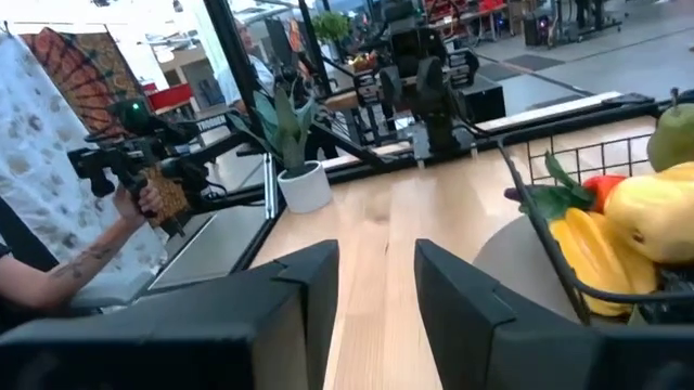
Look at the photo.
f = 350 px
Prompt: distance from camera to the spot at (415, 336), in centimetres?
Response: 34.0cm.

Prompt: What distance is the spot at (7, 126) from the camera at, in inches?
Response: 71.7in.

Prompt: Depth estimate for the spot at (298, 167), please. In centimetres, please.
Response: 70.7cm.

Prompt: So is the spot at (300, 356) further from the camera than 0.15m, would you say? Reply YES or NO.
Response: NO.

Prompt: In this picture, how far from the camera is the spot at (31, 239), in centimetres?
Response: 179.7cm.

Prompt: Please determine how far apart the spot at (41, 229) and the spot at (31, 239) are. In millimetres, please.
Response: 73mm.

